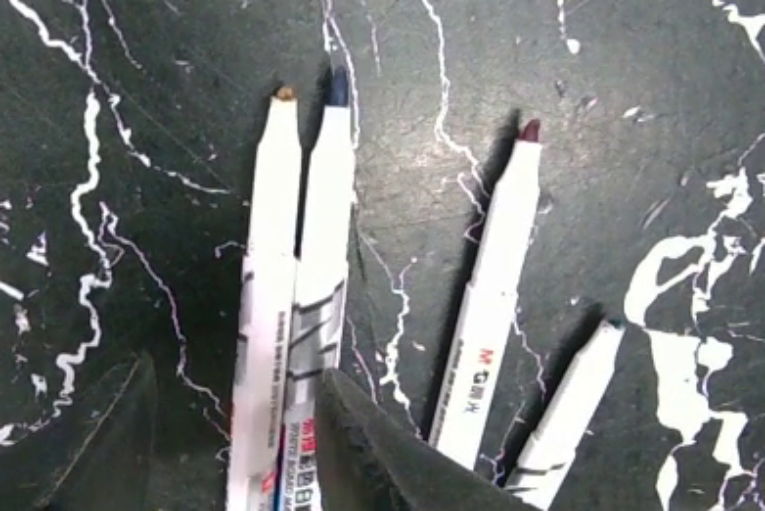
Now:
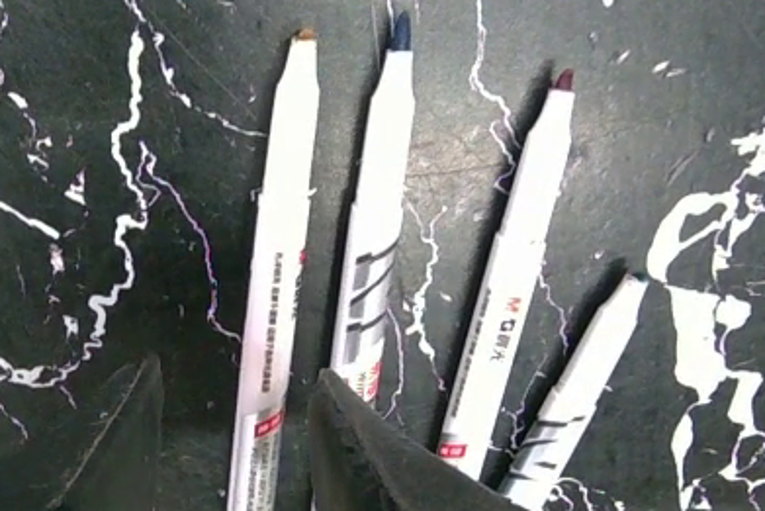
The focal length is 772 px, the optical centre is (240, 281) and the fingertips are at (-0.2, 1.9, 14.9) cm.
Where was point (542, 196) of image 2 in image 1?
[514, 245]
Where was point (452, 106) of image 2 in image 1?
[418, 158]
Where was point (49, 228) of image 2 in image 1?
[13, 289]
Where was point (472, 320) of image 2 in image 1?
[445, 371]
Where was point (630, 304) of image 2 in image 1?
[609, 349]
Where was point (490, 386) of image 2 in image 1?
[465, 437]
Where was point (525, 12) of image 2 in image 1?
[489, 62]
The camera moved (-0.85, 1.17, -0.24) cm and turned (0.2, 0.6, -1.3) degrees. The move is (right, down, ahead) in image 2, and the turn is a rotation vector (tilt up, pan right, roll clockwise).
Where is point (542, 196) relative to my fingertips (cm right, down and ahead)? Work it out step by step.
Same point in image 1: (514, 245)
Lens distortion: small
Corrected for the turn = (514, 245) rotated by (-0.2, -0.6, 1.3) degrees = (506, 254)
Shift in y = 254 - 196 = 58 px
Pixels from centre = 254 - 281 = -27 px
Depth = (focal length * move down - pixels from centre * move ahead) / shift = (772 * 1.17 - (-27) * (-0.24)) / 58 = (903.24 - 6.48) / 58 = 896.76 / 58 = 15.5 cm
Right of the camera = (x - centre x) * depth / focal length = (542 - 240) * 15.5 / 772 = 6.1 cm
Down from the camera = (y - centre y) * depth / focal length = (196 - 281) * 15.5 / 772 = -1.7 cm
Offset = (right, down, depth) - fingertips = (6.1, -1.7, 15.5) - (-0.2, 1.9, 14.9) = (6.3, -3.6, 0.6) cm
Between the fingers? no
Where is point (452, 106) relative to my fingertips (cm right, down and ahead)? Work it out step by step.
Same point in image 1: (418, 158)
Lens distortion: small
Corrected for the turn = (418, 158) rotated by (-0.2, -0.6, 1.3) degrees = (412, 165)
Shift in y = 165 - 106 = 59 px
Pixels from centre = 165 - 281 = -116 px
Depth = (focal length * move down - pixels from centre * move ahead) / shift = (772 * 1.17 - (-116) * (-0.24)) / 59 = (903.24 - 27.84) / 59 = 875.4 / 59 = 14.8 cm
Right of the camera = (x - centre x) * depth / focal length = (452 - 240) * 14.8 / 772 = 4.1 cm
Down from the camera = (y - centre y) * depth / focal length = (106 - 281) * 14.8 / 772 = -3.4 cm
Offset = (right, down, depth) - fingertips = (4.1, -3.4, 14.8) - (-0.2, 1.9, 14.9) = (4.3, -5.3, -0.1) cm
Between the fingers? no
